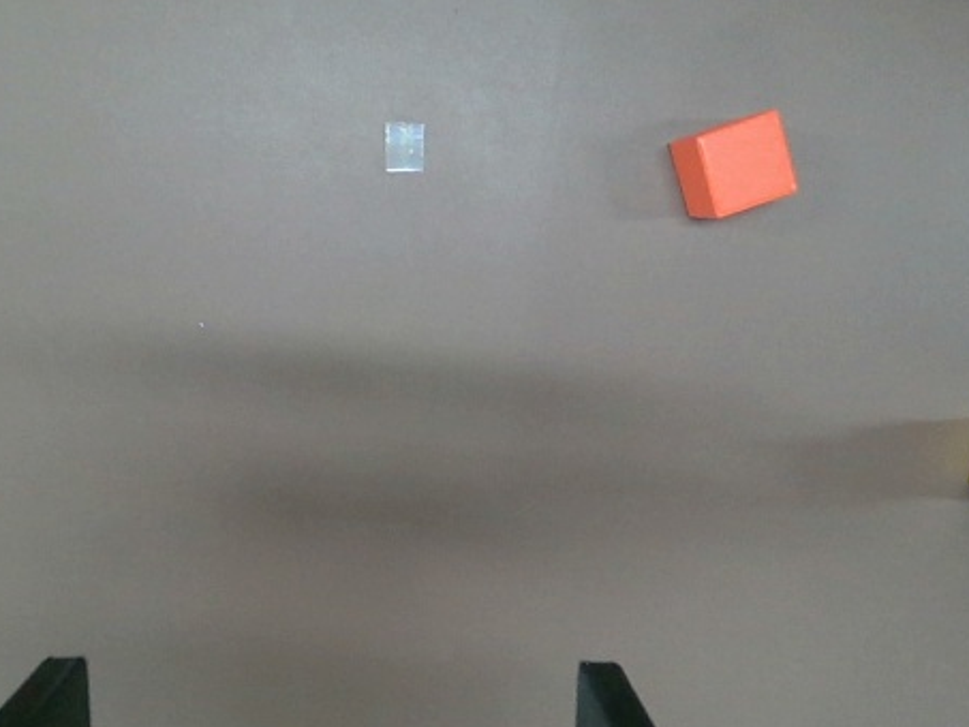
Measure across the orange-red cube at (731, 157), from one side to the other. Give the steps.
Actual span: about 5.1 cm
Edges: (721, 125), (747, 208)
Span in the image = sqrt((747 - 721)^2 + (208 - 125)^2) = 87 px
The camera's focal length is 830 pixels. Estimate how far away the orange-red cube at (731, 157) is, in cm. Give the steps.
Depth = focal length * actual span / span in the image = 830 * 5.1 / 87 = 48.7 cm
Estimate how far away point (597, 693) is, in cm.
13.6
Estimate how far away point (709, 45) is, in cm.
51.1
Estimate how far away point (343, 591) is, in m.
0.58
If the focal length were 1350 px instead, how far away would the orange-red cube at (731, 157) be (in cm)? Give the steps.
Depth = focal length * actual span / span in the image = 1350 * 5.1 / 87 = 79.1 cm
